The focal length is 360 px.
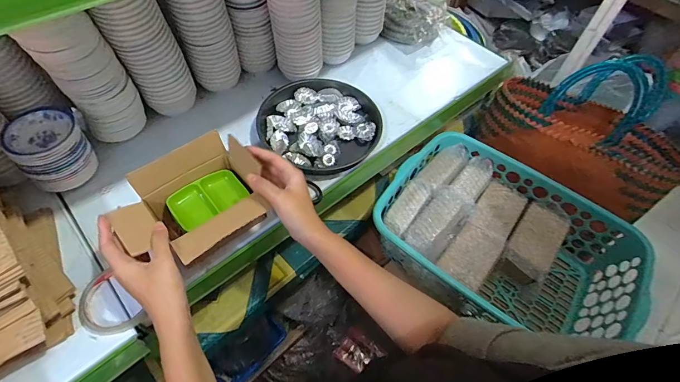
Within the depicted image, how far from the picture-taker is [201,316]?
0.59m

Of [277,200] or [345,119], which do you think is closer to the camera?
[277,200]

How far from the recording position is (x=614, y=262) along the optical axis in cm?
71.3

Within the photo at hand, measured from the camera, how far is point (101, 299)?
46.5 centimetres

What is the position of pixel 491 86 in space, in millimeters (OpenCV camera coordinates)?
(381, -265, 898)

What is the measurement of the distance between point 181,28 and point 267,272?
1.426ft

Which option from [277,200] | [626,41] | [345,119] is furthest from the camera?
[626,41]

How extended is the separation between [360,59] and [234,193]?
445 millimetres

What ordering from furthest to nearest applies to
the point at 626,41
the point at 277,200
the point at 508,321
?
the point at 626,41 → the point at 508,321 → the point at 277,200

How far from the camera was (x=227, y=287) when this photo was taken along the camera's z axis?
621 mm

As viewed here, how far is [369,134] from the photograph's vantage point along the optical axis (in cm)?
63.8

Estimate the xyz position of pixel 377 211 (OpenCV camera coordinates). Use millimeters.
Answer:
(69, 38, 664)

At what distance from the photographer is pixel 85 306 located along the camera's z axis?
458 mm

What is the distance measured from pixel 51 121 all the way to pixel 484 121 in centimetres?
82.7

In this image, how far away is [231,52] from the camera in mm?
660

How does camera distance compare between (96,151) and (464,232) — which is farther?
(464,232)

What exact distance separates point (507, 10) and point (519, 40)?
316 mm

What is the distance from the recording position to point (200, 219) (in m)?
0.48

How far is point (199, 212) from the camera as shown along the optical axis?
484 millimetres

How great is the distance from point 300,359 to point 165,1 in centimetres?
100.4

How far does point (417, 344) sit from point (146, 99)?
1.901 ft

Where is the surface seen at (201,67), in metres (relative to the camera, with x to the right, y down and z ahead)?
(-0.251, -0.225, 0.646)
